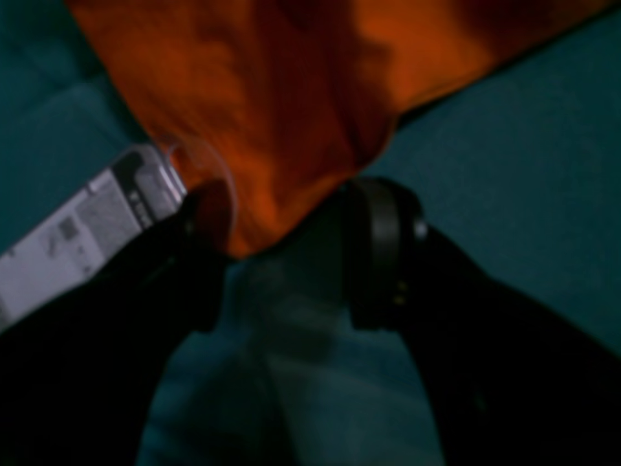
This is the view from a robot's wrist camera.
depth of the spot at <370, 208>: 0.080 m
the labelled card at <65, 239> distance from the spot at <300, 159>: 0.098 m
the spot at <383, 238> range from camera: 0.079 m
